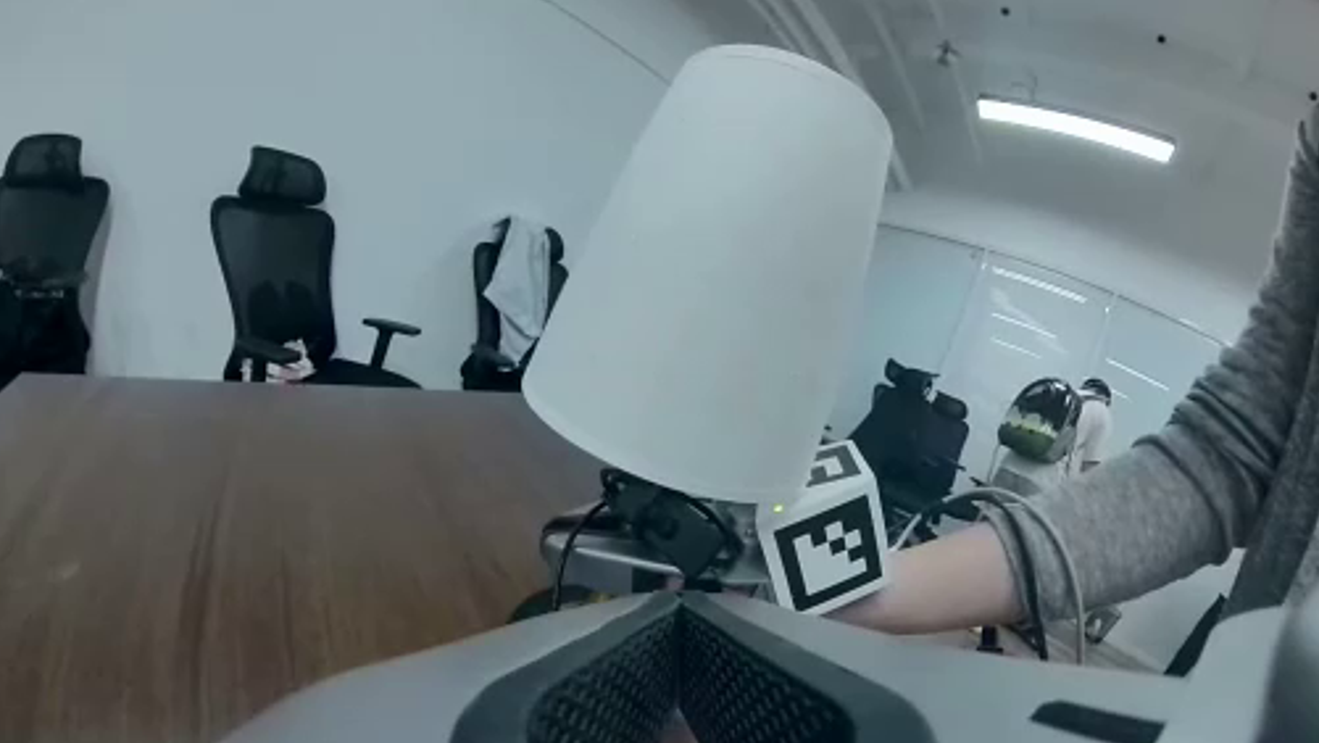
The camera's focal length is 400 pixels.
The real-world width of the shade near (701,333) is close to 11.3 cm.
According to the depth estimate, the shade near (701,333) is 13.4 cm from the camera.
